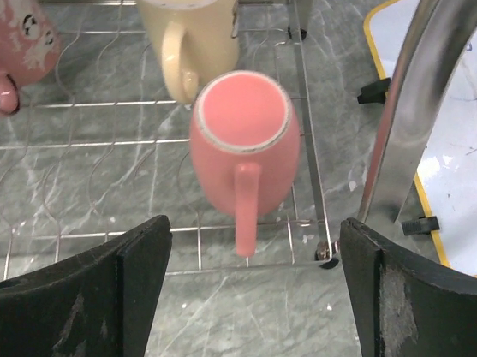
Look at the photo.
Looking through the camera, which side of the red-pink patterned cup @ 13,32 does the salmon cup @ 244,139 sit on, left or right?
A: left
B: right
B: right
Seen from the camera, which direction should I sweep my arm to get from the red-pink patterned cup @ 13,32 over to the salmon cup @ 244,139: left or right?
A: right
B: left
A: right
